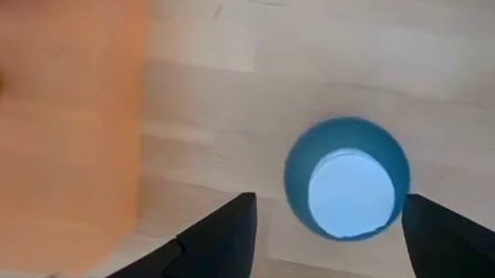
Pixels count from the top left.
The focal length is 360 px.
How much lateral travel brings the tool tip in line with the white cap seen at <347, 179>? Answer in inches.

0.2 in right, more or less.

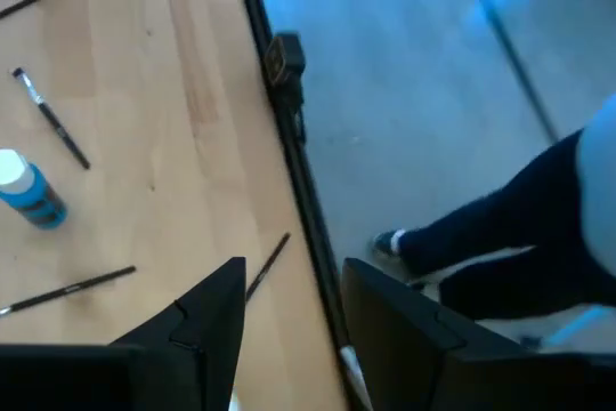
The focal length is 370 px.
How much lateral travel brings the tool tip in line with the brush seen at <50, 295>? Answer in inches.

7.6 in left, more or less.

